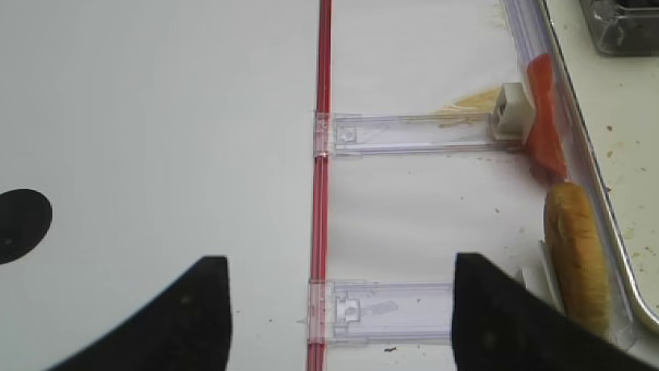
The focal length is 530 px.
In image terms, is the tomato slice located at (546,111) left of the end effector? No
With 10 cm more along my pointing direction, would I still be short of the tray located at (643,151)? Yes
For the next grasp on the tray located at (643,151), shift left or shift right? Right
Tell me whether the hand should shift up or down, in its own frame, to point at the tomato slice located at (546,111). Down
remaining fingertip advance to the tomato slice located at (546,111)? About 24 cm
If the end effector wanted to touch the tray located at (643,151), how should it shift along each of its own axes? Right: 22 cm, then down: 6 cm, then forward: 26 cm
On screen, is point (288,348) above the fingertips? No
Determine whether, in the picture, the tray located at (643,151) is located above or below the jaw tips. Above
